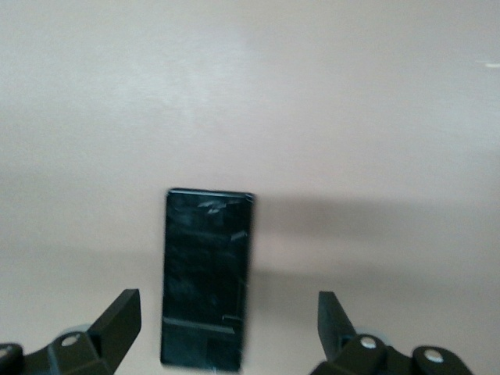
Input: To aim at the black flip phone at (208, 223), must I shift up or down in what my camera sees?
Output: up
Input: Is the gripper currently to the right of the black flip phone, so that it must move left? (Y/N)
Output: Y
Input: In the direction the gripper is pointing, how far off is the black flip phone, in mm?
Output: 83mm
